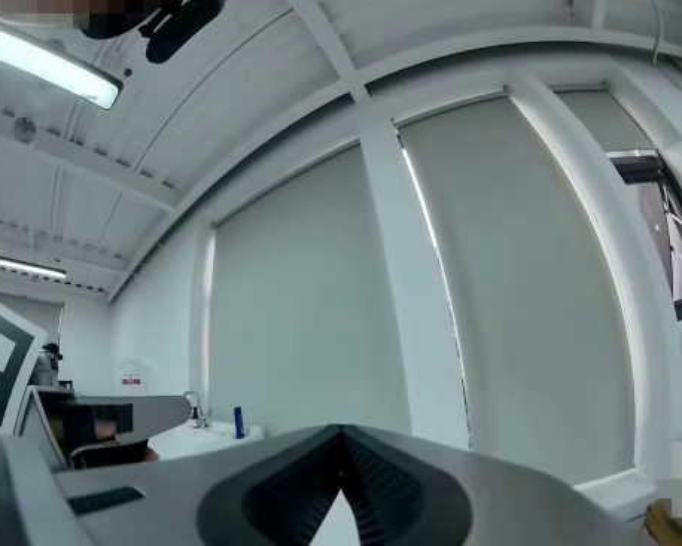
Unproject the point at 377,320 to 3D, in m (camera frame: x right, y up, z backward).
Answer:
(0.177, -0.227, -1.062)

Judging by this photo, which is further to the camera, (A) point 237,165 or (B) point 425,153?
(A) point 237,165

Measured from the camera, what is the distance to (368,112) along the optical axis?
53.80 inches

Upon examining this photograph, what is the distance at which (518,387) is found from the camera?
69.5cm

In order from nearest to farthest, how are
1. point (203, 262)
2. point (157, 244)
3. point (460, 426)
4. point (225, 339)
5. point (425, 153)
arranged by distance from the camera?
point (460, 426), point (425, 153), point (225, 339), point (203, 262), point (157, 244)

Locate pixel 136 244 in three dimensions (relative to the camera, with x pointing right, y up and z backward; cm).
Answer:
(-285.2, 52.0, -256.9)

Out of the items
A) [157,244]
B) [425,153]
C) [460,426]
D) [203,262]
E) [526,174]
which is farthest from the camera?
[157,244]

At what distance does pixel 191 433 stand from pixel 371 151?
2025mm

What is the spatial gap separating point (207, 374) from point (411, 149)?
2192mm

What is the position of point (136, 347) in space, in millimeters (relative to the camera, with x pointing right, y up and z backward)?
(-2687, -850, -2226)

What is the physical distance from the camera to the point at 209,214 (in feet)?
6.605

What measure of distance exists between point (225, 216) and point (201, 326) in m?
1.058

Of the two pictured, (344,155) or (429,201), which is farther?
(344,155)

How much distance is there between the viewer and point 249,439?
929mm

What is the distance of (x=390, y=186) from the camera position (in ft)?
3.687

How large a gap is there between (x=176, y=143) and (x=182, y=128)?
0.166 m

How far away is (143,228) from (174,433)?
2545mm

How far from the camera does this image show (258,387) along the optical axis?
1.270 m

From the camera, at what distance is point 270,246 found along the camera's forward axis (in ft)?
5.279

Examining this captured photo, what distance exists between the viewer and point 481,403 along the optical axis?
0.737 meters

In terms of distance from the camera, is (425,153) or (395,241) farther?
(425,153)

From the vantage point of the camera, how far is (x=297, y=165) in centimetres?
167.9

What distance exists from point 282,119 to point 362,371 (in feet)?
5.550
